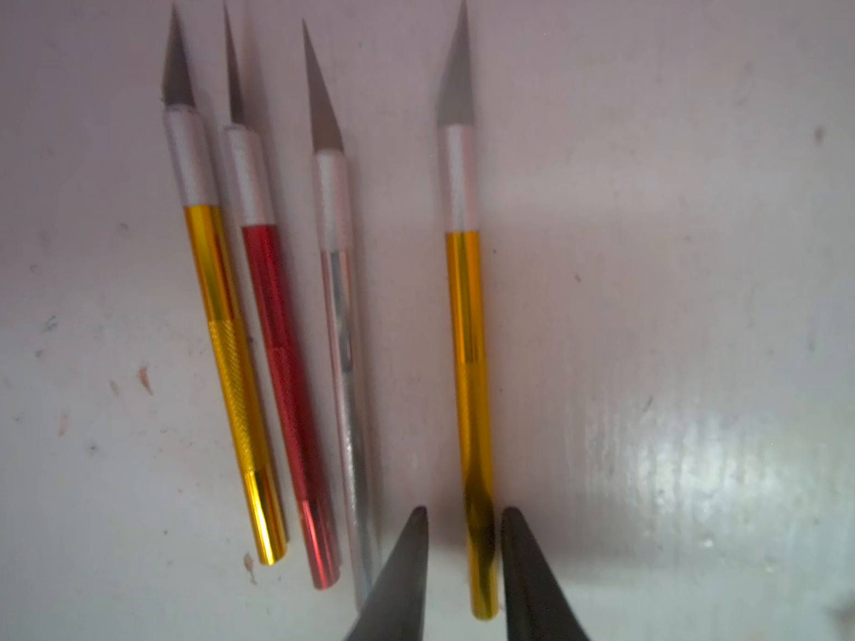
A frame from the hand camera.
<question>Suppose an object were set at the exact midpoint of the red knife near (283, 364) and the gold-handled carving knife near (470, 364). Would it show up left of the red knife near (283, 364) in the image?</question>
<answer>No</answer>
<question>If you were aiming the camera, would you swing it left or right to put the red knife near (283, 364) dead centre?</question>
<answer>Left</answer>
